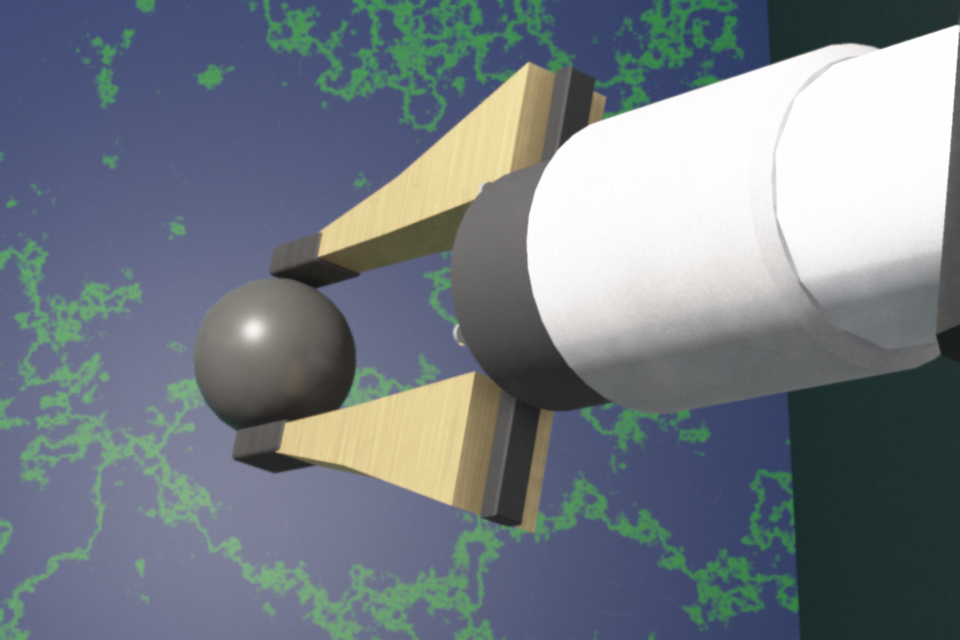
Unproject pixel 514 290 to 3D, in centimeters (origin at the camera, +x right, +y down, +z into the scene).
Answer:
(0.7, -0.6, 57.9)

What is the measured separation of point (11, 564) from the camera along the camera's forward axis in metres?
1.785

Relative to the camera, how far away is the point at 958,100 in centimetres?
47.1

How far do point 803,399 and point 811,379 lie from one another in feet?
3.896

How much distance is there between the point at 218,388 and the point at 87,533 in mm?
1119

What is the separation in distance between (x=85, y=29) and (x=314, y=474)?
350 mm

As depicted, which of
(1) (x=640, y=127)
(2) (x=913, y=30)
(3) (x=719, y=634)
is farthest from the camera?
(3) (x=719, y=634)

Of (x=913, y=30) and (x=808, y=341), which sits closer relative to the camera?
(x=808, y=341)

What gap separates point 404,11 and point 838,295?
1.373m

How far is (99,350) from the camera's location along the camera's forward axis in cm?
181.4

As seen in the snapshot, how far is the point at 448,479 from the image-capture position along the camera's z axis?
0.603 m

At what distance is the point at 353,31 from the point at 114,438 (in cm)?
32.5

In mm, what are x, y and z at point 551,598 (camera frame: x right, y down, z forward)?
(47, 184, 1779)

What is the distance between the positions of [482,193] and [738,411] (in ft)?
3.985

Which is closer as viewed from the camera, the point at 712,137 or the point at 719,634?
the point at 712,137

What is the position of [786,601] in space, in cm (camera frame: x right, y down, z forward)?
(20.2, 18.6, 177.7)

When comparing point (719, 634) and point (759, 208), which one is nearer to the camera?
point (759, 208)

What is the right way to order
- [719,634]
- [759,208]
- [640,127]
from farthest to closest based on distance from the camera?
[719,634] > [640,127] > [759,208]

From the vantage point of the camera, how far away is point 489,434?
23.89 inches

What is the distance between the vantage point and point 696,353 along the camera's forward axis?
1.774ft

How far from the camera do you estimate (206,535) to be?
70.41 inches

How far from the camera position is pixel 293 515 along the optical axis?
179.1cm

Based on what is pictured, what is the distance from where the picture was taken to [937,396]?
120.8cm
